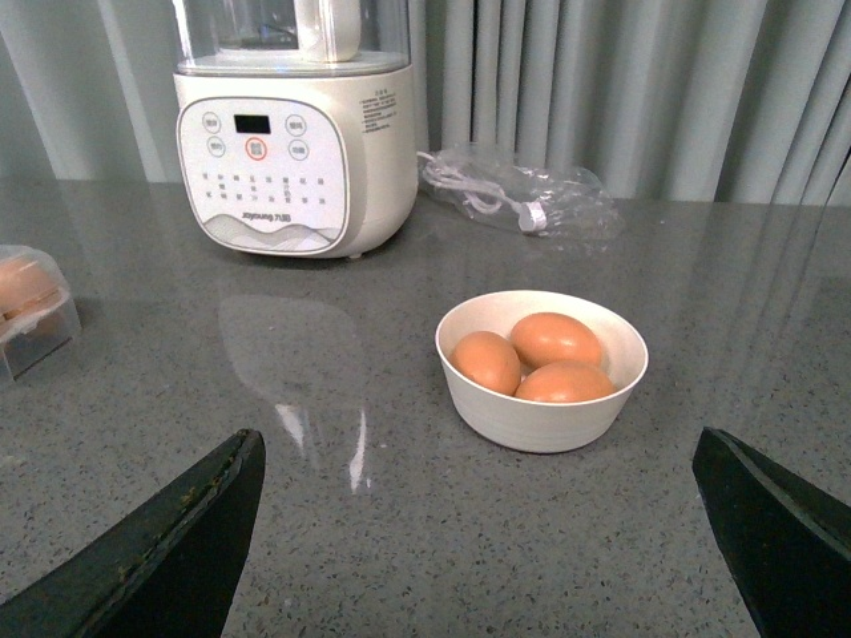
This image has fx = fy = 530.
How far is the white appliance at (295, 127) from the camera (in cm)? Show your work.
True size ≈ 20.4 cm
Opposite edges: (177, 130), (412, 126)
Size in the image = √((412 − 177)² + (130 − 126)²) = 235 px
Depth = focal length × true size ÷ size in the image = 530 × 20.4 ÷ 235 = 46.0 cm
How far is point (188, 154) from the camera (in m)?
0.443
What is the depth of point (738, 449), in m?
0.089
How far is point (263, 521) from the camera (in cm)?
25.2
